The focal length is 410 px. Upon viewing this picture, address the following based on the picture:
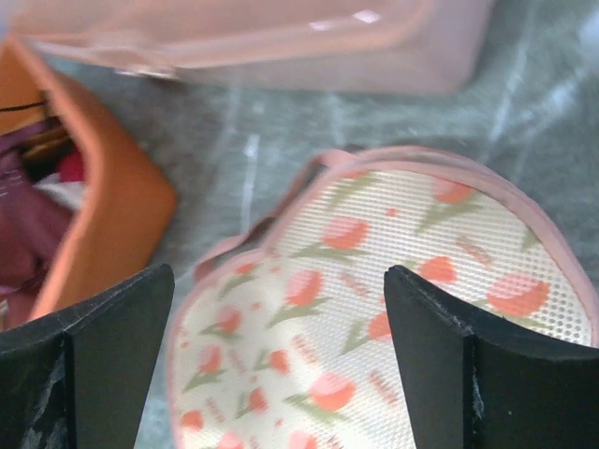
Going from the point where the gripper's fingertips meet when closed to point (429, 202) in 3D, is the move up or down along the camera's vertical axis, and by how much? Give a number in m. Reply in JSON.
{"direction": "up", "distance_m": 0.030}

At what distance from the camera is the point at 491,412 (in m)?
0.070

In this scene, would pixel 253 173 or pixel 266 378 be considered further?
pixel 253 173

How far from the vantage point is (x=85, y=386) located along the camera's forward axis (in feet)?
0.285

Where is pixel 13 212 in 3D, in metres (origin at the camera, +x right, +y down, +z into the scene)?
(-0.283, -0.012, 0.394)

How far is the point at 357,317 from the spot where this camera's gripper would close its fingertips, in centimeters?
12.1

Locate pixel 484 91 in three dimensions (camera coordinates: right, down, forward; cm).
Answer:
(11.4, -8.2, 25.0)

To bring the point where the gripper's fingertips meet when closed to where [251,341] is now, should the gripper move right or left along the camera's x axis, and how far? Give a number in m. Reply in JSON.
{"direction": "left", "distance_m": 0.028}

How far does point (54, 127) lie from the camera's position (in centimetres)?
46.2

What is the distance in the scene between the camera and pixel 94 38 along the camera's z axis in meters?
0.290

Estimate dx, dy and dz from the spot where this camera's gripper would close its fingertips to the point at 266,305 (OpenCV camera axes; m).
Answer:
(-0.016, 0.039, 0.138)

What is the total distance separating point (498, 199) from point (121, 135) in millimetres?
384

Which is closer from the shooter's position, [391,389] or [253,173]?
[391,389]

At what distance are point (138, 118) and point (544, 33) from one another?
417 millimetres

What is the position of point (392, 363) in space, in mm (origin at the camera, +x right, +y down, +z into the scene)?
(54, 81, 237)

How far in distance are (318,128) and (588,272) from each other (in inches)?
7.96

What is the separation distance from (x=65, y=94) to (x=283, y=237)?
0.266 meters

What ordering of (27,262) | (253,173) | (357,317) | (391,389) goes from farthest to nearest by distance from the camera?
(27,262), (253,173), (357,317), (391,389)

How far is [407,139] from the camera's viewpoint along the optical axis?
0.907 ft

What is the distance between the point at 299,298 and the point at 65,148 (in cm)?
36.4

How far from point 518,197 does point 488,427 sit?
0.528 feet

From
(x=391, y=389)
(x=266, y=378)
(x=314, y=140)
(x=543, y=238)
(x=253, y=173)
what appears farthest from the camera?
(x=253, y=173)

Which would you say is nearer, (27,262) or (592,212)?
(592,212)

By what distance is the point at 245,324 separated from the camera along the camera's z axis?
11.85 inches

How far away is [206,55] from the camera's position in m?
0.239

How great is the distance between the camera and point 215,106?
1.317 ft

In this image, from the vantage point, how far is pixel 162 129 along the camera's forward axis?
452 mm
